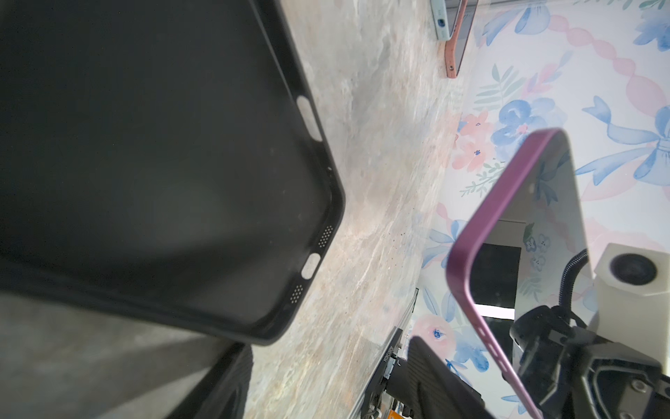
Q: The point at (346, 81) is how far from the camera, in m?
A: About 0.113 m from the camera.
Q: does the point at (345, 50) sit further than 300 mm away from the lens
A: no
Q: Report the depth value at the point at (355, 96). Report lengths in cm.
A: I'd estimate 12.4 cm.
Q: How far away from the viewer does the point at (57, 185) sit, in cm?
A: It's 4.2 cm away.
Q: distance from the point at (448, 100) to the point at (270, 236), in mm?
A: Straight line: 380 mm.
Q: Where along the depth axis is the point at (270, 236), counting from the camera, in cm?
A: The point at (270, 236) sits about 9.4 cm away.
